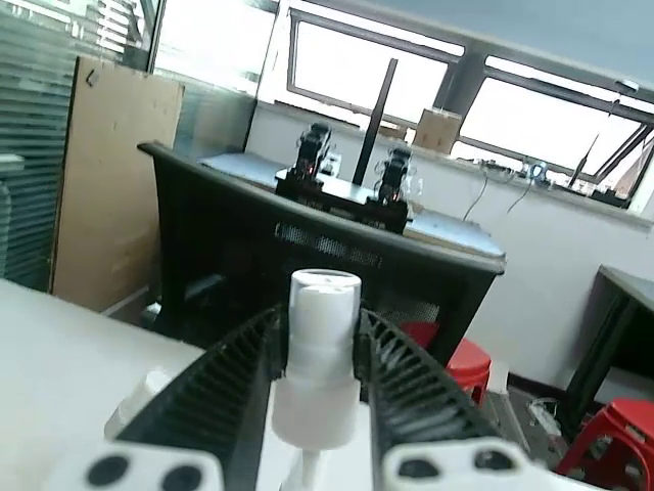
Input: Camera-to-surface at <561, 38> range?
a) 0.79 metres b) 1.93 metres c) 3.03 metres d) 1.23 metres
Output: b)
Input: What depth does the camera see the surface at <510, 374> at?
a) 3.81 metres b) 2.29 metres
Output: b)
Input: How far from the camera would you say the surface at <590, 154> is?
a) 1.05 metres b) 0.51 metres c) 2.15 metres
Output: c)
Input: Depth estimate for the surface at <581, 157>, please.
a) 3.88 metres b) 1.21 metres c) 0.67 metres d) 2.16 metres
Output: d)
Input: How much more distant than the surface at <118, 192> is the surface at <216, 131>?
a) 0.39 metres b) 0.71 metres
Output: b)
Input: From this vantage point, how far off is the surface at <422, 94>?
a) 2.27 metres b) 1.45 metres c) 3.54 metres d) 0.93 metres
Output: a)
